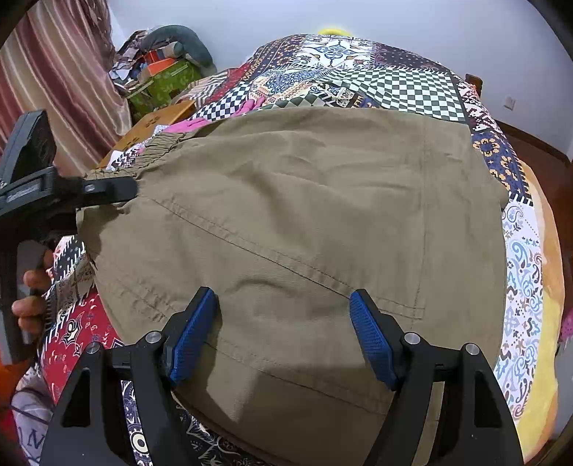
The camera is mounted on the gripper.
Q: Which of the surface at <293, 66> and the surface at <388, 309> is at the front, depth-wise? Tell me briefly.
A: Going with the surface at <388, 309>.
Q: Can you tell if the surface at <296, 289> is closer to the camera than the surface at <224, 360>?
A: no
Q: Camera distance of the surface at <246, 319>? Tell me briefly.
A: Approximately 11.1 cm.
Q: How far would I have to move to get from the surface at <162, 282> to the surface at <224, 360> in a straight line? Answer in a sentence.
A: That's roughly 6.2 cm.
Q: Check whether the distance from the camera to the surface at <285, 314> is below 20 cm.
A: yes
